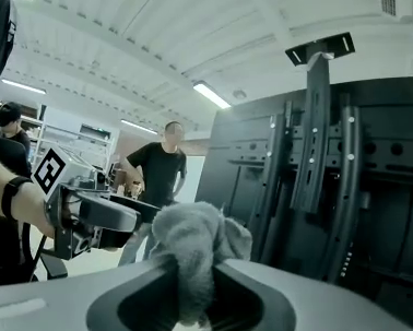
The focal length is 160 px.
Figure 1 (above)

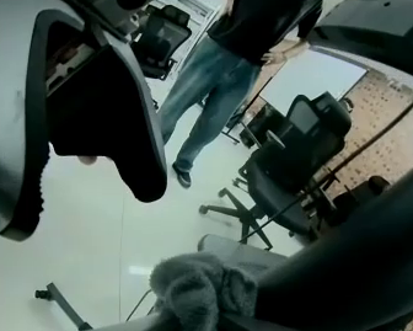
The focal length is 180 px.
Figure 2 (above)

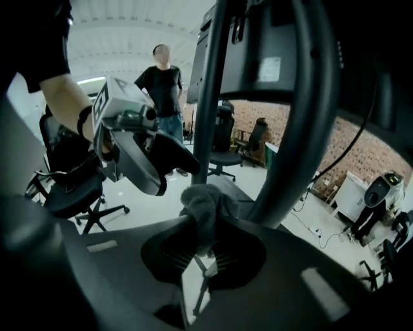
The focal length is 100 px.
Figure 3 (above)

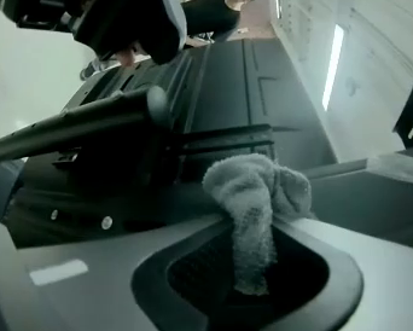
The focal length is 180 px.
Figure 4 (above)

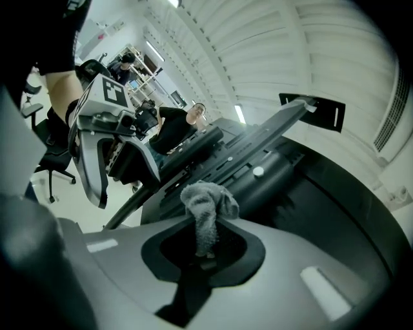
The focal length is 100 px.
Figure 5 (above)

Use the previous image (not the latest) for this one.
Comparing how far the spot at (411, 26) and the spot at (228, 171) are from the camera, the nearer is the spot at (228, 171).
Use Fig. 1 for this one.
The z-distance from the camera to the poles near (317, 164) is 0.403 m.
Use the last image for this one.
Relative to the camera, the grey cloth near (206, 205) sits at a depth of 0.094 m.
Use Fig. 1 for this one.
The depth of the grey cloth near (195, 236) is 0.093 m.
